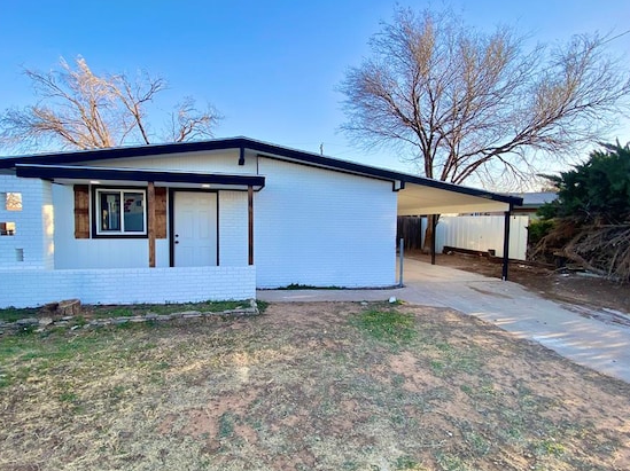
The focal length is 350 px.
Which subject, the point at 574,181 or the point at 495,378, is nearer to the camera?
the point at 495,378

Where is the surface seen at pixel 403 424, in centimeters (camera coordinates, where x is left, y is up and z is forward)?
(-68, -148, 272)

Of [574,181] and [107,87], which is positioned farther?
[107,87]

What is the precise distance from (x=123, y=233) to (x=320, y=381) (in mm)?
5860

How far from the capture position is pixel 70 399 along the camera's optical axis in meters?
2.80

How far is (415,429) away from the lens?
2.67m

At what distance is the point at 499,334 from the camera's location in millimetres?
5158

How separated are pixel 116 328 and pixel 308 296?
3568 mm

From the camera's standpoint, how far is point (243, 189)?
756 centimetres

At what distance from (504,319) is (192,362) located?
506cm

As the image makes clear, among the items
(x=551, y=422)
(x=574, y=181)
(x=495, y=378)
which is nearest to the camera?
(x=551, y=422)

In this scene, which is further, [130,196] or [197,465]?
[130,196]

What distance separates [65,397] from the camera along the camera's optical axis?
283 centimetres

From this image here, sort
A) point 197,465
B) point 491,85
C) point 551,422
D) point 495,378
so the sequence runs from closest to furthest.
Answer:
point 197,465, point 551,422, point 495,378, point 491,85

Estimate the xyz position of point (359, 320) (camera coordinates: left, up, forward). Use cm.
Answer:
(-69, -134, 548)

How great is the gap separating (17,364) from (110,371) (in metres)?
1.01

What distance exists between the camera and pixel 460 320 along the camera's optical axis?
575 centimetres

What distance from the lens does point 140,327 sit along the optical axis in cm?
475

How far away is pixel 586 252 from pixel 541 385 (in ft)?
25.4

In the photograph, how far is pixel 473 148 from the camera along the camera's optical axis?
1591 cm

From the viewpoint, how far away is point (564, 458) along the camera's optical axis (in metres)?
2.41

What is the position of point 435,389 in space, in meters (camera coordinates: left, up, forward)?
(-1.14, -1.46, 3.34)

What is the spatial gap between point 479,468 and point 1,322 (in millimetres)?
5907
